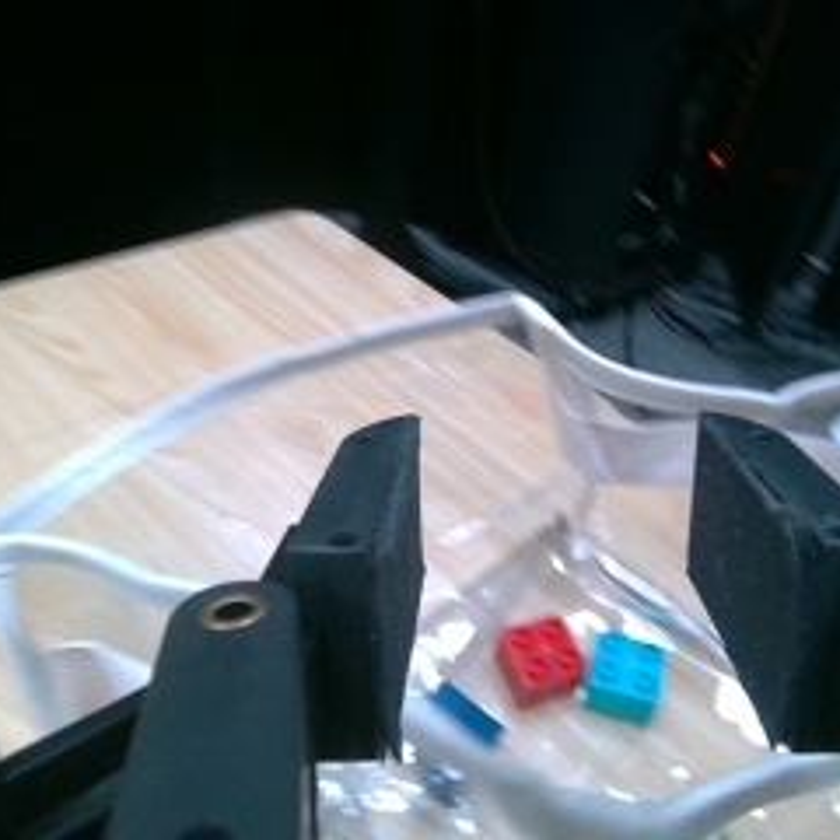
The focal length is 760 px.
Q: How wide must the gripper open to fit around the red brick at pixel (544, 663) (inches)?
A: Approx. 1.4 in
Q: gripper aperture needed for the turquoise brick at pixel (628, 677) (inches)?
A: Approx. 1.3 in
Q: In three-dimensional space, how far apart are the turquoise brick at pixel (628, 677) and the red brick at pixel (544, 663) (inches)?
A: Approx. 1.5 in
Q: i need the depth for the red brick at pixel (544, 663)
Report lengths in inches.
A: Approx. 13.1 in
